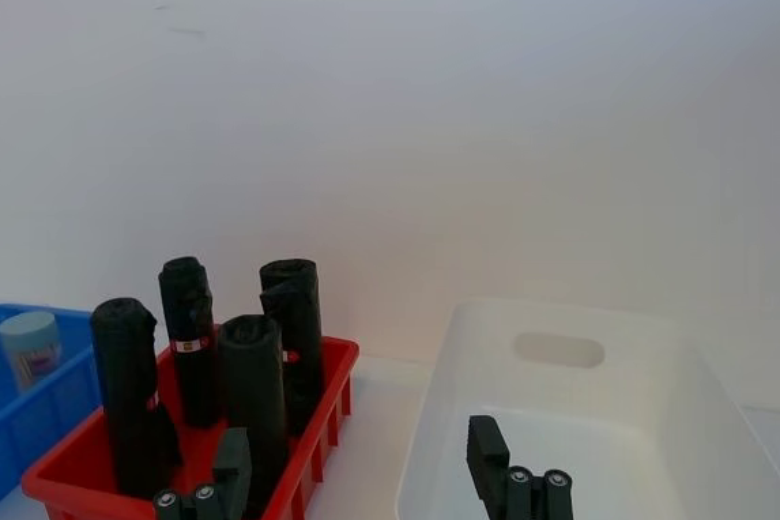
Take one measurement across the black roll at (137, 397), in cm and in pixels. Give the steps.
Physical span ≈ 3.7 cm
Edge pixels: (104, 403), (157, 394)
Span in the image = √((157 - 104)² + (403 - 394)²) = 54 px
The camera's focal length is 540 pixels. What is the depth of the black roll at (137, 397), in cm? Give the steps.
Depth = focal length × physical span / span in the image = 540 × 3.7 / 54 = 37.0 cm
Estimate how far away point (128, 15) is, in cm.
55.7
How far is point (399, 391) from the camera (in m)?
0.558
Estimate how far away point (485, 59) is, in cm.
47.8
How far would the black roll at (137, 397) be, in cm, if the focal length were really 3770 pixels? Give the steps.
Depth = focal length × physical span / span in the image = 3770 × 3.7 / 54 = 258.3 cm
